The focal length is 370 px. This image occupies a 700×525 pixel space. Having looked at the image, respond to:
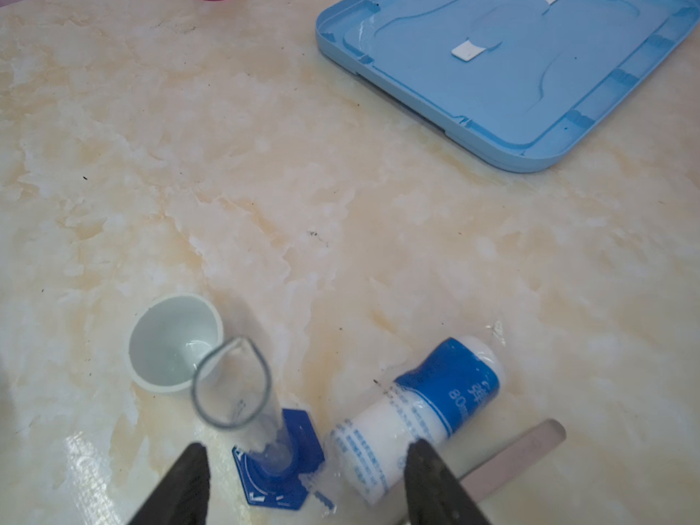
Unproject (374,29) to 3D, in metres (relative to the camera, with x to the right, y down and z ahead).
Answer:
(0.021, -0.210, 0.355)

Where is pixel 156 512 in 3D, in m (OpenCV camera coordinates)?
(-0.037, 0.044, 0.067)

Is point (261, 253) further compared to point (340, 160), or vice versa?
point (340, 160)

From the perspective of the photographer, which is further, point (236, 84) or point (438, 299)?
point (236, 84)

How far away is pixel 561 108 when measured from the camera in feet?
1.023

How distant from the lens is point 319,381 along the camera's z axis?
196mm

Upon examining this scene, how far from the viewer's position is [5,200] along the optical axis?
23.0 centimetres

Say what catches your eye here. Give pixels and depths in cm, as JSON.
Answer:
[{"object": "small round white dish", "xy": [174, 342], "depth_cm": 18.5}, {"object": "pale blue plastic lid", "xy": [514, 39], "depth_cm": 35.9}, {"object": "blue printed label", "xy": [419, 418], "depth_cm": 16.2}]

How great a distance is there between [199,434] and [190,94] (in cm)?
25.5

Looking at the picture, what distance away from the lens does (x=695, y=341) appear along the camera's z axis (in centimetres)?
23.0

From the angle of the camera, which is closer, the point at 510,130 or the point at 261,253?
the point at 261,253

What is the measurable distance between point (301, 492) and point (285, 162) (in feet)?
0.647

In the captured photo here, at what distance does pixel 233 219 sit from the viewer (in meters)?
0.241

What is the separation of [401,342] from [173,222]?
16.2cm

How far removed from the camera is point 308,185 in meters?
0.261

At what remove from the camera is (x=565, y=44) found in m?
0.360

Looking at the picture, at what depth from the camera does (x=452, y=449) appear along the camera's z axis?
187mm

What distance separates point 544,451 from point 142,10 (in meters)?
0.487
